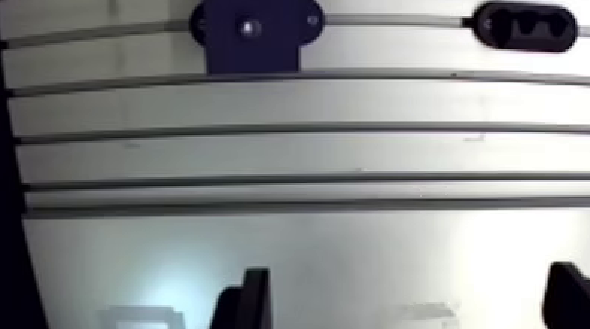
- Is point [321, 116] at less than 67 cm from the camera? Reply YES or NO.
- YES
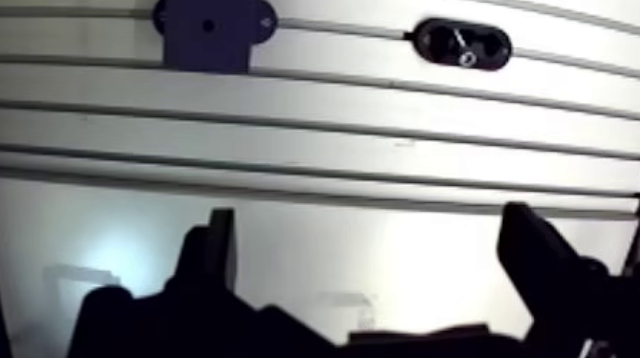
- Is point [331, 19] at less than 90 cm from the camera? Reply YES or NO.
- YES
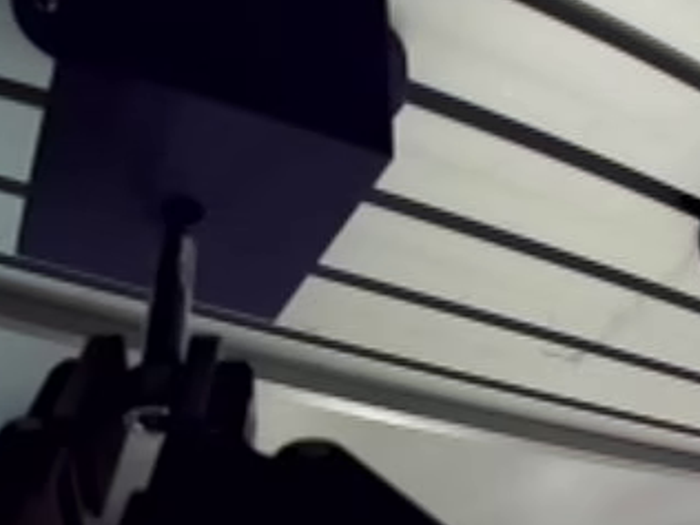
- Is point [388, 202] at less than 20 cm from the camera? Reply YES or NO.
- NO
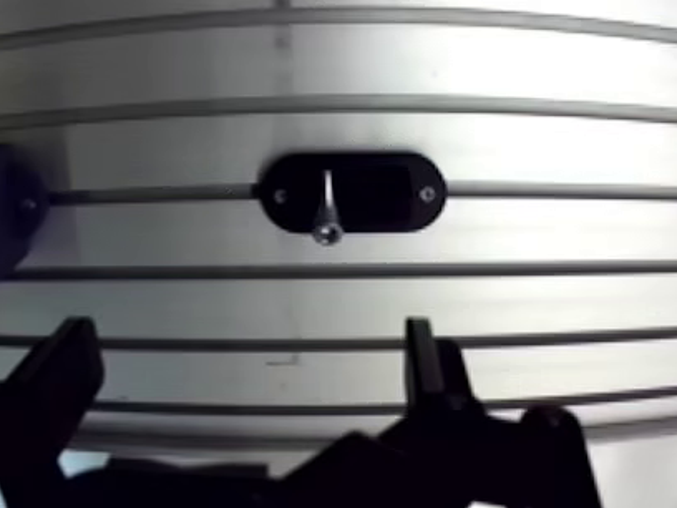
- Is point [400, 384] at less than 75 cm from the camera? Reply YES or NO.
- YES
